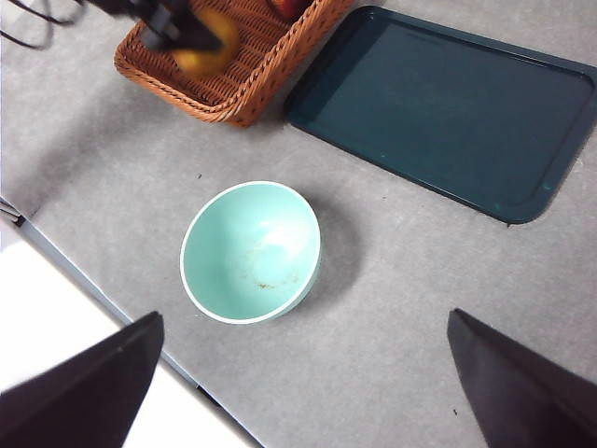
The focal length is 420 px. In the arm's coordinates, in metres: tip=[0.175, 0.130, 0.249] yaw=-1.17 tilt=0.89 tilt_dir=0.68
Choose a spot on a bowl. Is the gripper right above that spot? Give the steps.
Bowl: at (249, 252)
Going straight down, the gripper lands at: (398, 394)
Error right in the picture ≈ -0.125 m
Error up in the picture ≈ 0.125 m
Picture right, in the arm's axes = (cos(yaw), sin(yaw)) = (cos(-1.17), sin(-1.17)) = (0.390, -0.921)
Picture up, in the arm's axes = (-sin(yaw), cos(yaw)) = (0.921, 0.390)
Move = error right × picture right + error up × picture up = -0.125 × (0.390, -0.921) + 0.125 × (0.921, 0.390) = (0.066, 0.164) m
New position = tip + move = (0.175, 0.130) + (0.066, 0.164) = (0.241, 0.294) m
Length of the move = √(0.066² + 0.164²) = 0.177 m
Lined up (within 0.02 m)? 0.177 ≥ 0.02, so no
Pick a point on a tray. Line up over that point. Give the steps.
Tray: at (448, 111)
Going straight down, the gripper lands at: (398, 394)
Error right in the picture ≈ 0.069 m
Error up in the picture ≈ 0.242 m
Picture right, in the arm's axes = (cos(yaw), sin(yaw)) = (cos(-1.17), sin(-1.17)) = (0.390, -0.921)
Picture up, in the arm's axes = (-sin(yaw), cos(yaw)) = (0.921, 0.390)
Move = error right × picture right + error up × picture up = 0.069 × (0.390, -0.921) + 0.242 × (0.921, 0.390) = (0.250, 0.031) m
New position = tip + move = (0.175, 0.130) + (0.250, 0.031) = (0.425, 0.161) m
Length of the move = √(0.250² + 0.031²) = 0.252 m
Lined up before the move (within 0.02 m)? 0.252 ≥ 0.02, so no
